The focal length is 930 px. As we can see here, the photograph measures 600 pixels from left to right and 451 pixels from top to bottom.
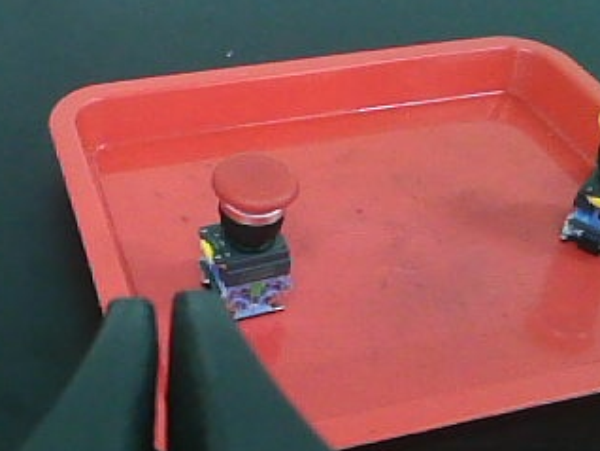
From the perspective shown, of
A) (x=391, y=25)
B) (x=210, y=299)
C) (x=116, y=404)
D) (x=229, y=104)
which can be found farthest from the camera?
(x=391, y=25)

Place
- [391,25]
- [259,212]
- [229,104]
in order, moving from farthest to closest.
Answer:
1. [391,25]
2. [229,104]
3. [259,212]

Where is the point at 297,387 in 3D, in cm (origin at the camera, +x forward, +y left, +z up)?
(42.4, 0.2, -7.1)

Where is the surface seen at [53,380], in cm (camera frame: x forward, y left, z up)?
(41.0, 10.8, -6.9)

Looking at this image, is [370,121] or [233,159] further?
[370,121]

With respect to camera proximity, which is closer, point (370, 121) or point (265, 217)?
point (265, 217)

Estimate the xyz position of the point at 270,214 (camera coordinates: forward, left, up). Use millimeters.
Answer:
(405, 12, 5)

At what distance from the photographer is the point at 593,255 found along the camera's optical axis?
0.512 m

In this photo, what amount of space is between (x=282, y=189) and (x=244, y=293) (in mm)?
58

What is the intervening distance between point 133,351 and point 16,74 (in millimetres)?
527

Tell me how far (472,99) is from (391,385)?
248mm

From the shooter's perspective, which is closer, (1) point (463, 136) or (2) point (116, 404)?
(2) point (116, 404)

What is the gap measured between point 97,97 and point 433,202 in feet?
0.646

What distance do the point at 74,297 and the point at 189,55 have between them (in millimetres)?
238

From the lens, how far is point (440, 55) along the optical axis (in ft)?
1.948

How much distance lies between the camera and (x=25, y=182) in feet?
1.660

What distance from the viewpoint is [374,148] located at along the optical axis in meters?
0.563

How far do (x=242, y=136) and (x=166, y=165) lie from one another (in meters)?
0.053

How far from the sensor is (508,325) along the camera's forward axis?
468 millimetres

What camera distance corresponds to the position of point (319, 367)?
0.433 metres

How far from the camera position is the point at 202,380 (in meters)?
0.095

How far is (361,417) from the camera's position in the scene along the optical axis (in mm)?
378

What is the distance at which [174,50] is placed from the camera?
2.065 ft
